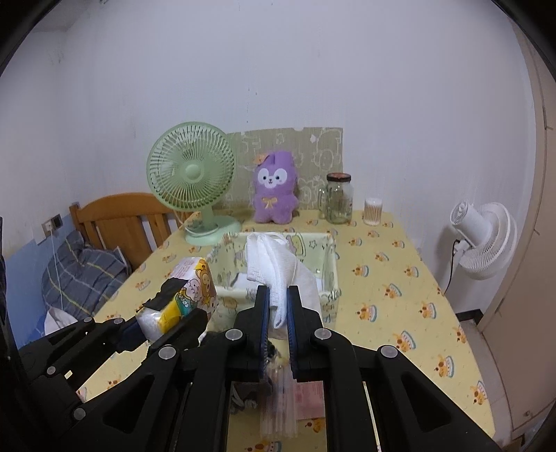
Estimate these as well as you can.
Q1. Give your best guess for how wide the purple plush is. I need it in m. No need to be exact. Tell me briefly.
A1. It's about 0.12 meters across.

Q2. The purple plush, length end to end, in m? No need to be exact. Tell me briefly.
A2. Looks like 0.23 meters.

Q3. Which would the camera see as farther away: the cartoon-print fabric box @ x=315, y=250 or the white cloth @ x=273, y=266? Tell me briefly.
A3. Probably the cartoon-print fabric box.

